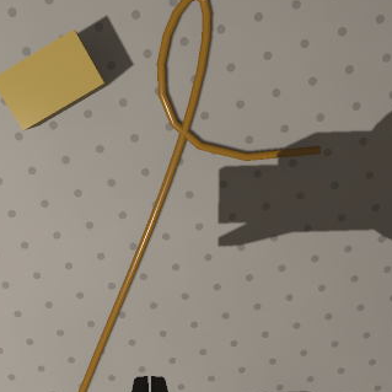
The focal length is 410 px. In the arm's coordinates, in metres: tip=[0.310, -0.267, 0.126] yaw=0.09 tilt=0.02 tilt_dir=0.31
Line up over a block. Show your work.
Block: at (51, 80)
Going straight down, the gripper lands at: (145, 269)
Gap right in the picture: about -0.041 m
Gap up in the picture: about 0.109 m
Picture right, in the arm's axes = (cos(yaw), sin(yaw)) = (cos(0.09), sin(0.09)) = (0.996, 0.090)
Picture up, in the arm's axes = (-sin(yaw), cos(yaw)) = (-0.090, 0.996)
Move = gap right * picture right + gap up * picture up = -0.041 * (0.996, 0.090) + 0.109 * (-0.090, 0.996) = (-0.051, 0.105) m
Target = tip + move = (0.310, -0.267) + (-0.051, 0.105) = (0.259, -0.162) m
Length of the move = sqrt((-0.051)^2 + 0.105^2) = 0.117 m
Already lined up (within 0.02 m)? 0.117 >= 0.02, so no
